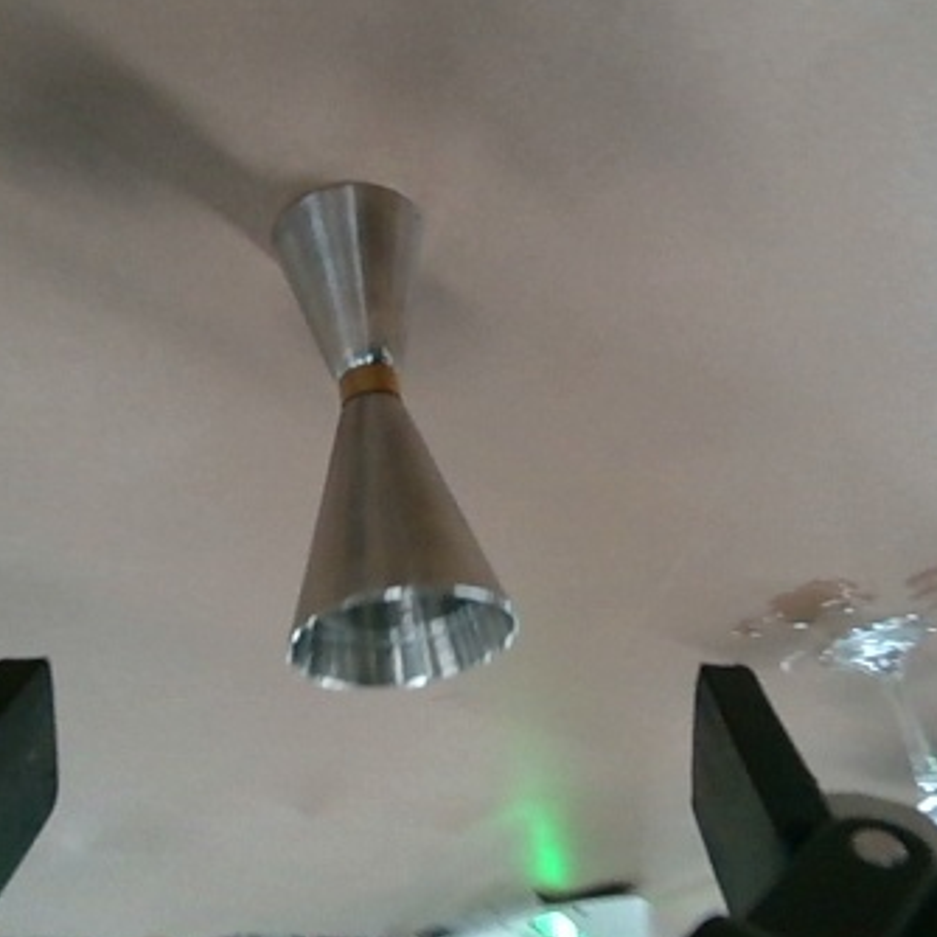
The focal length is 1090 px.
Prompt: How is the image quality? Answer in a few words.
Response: Slightly soft and grainy

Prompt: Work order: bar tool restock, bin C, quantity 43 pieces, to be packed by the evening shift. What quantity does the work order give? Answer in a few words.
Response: 43 pieces

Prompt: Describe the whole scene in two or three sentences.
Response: A silver, hourglass-shaped metal jigger with a gold-brown band at its waist is on a plain, pale pinkish-beige surface, between two dark gripper fingers. A shiny, clear object with a thin stem is at the right edge. At the bottom, a pale object has a bright green light that casts a green glow on the surface.

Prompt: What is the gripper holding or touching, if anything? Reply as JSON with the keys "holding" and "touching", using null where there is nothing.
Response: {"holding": null, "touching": null}

